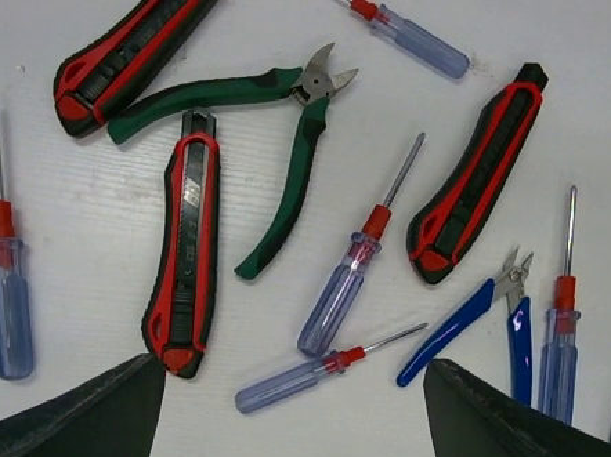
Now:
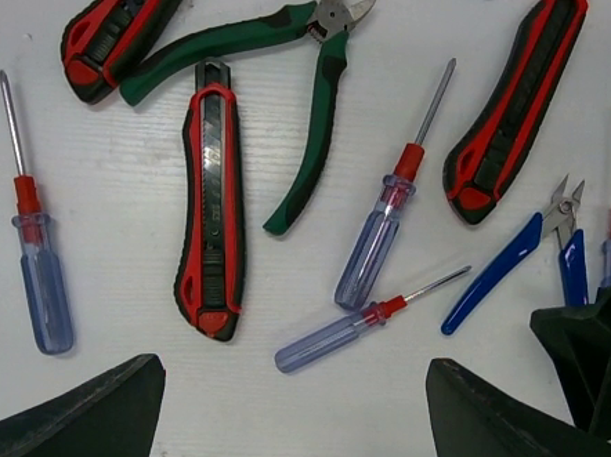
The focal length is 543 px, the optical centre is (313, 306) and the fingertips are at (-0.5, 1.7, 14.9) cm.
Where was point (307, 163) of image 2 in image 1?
[282, 214]
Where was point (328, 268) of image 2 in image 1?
[293, 315]
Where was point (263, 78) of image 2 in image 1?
[246, 131]
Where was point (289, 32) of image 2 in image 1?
[274, 92]
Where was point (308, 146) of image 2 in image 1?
[284, 198]
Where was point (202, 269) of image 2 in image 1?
[172, 306]
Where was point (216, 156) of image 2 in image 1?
[195, 200]
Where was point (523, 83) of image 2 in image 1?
[483, 161]
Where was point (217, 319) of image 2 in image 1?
[182, 356]
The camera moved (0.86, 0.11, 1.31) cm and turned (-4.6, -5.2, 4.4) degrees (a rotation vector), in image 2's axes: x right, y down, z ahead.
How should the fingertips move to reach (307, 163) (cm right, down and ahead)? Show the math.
In image 1: (282, 214)
Lens distortion: small
Without the rotation = (282, 214) rotated by (4.6, 5.2, -4.4) degrees = (322, 169)
Parallax in x = 322 - 307 = 15 px
Pixels from centre = 322 - 313 = 9 px
Depth = (focal length * move right - pixels from centre * move ahead) / parallax = (543 * 0.86 - 9 * 1.31) / 15 = (466.98 - 11.79) / 15 = 455.19 / 15 = 30.3 cm
Right of the camera = (x - centre x) * depth / focal length = (307 - 313) * 30.3 / 543 = -0.3 cm
Down from the camera = (y - centre y) * depth / focal length = (163 - 306) * 30.3 / 543 = -8.0 cm
Offset = (right, down, depth) - fingertips = (-0.3, -8.0, 30.3) - (-0.5, 1.7, 14.9) = (0.2, -9.7, 15.4) cm
If I closed now, would that point be between the fingertips? no
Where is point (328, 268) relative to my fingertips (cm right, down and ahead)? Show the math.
In image 1: (293, 315)
Lens distortion: small
Without the rotation = (293, 315) rotated by (4.6, 5.2, -4.4) degrees = (341, 271)
Parallax in x = 341 - 328 = 13 px
Pixels from centre = 341 - 313 = 28 px
Depth = (focal length * move right - pixels from centre * move ahead) / parallax = (543 * 0.86 - 28 * 1.31) / 13 = (466.98 - 36.68) / 13 = 430.3 / 13 = 33.1 cm
Right of the camera = (x - centre x) * depth / focal length = (328 - 313) * 33.1 / 543 = 0.9 cm
Down from the camera = (y - centre y) * depth / focal length = (268 - 306) * 33.1 / 543 = -2.3 cm
Offset = (right, down, depth) - fingertips = (0.9, -2.3, 33.1) - (-0.5, 1.7, 14.9) = (1.4, -4.0, 18.2) cm
If I closed now, would that point be between the fingertips? no
